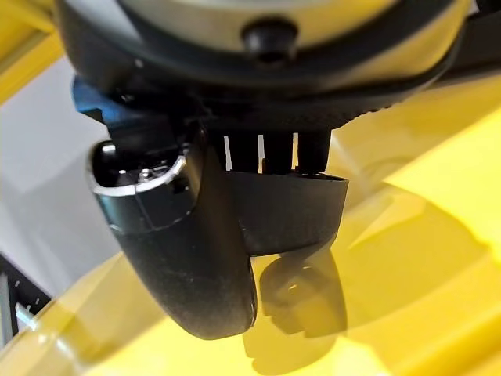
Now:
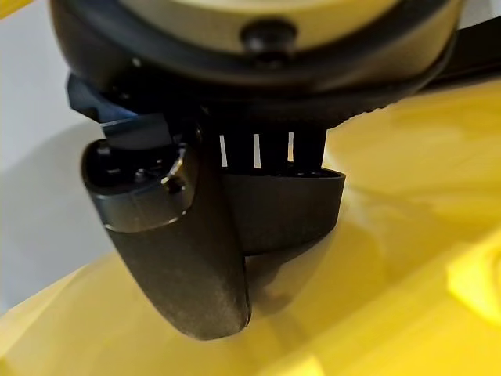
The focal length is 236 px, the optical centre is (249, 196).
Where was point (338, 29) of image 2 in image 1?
on the gripper
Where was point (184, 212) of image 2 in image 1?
on the gripper
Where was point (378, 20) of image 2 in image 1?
on the gripper
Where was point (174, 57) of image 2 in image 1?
on the gripper
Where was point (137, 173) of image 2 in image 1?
on the gripper
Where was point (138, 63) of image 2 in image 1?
on the gripper
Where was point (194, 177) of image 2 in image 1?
on the gripper
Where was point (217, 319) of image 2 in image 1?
on the gripper
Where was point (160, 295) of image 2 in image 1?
on the gripper
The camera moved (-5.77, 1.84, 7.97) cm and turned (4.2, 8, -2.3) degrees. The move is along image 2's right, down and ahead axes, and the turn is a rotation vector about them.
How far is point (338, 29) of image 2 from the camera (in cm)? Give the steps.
In image 1: it moves with the camera, so can't triangulate
Depth by eye ≈ 4.4 cm
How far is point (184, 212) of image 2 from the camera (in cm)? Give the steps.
In image 1: it moves with the camera, so can't triangulate
Depth by eye ≈ 6.0 cm
